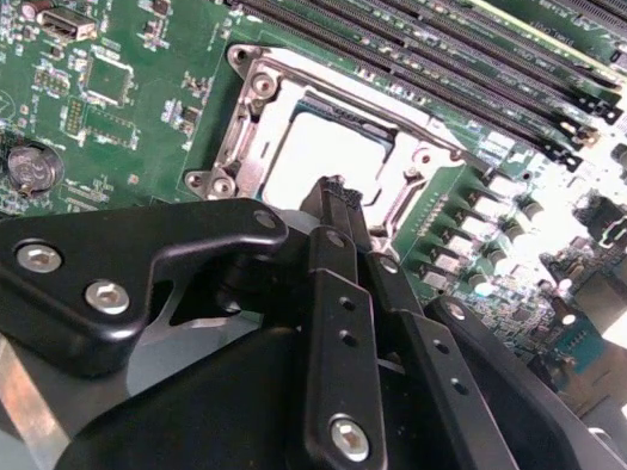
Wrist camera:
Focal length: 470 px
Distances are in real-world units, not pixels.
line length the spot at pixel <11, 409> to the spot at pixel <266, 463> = 4.0 centimeters
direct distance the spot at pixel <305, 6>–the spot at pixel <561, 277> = 15.7 centimeters
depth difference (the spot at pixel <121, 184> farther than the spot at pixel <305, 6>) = 3.9 centimeters
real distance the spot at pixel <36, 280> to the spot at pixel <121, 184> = 14.9 centimeters
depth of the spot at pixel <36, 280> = 6.6 centimeters
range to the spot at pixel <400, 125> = 18.7 centimeters
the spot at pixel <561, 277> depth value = 21.2 centimeters
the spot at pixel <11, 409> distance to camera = 6.9 centimeters
